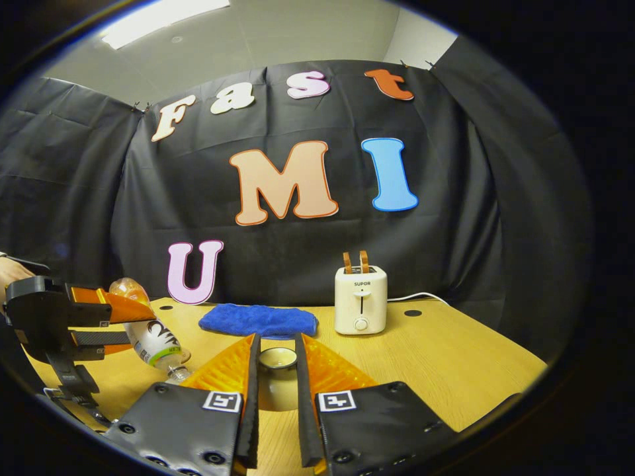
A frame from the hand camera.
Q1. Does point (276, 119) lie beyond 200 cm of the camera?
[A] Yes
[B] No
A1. [B] No

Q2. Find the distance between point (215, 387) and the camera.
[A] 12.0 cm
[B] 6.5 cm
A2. [B] 6.5 cm

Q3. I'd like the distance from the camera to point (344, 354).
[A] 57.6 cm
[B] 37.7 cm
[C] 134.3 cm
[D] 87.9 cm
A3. [B] 37.7 cm

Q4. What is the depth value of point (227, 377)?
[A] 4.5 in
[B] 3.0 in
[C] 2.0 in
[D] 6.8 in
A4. [B] 3.0 in

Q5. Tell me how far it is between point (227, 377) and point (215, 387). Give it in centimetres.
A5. 1.1 cm

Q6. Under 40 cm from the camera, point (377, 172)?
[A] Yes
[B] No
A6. [B] No

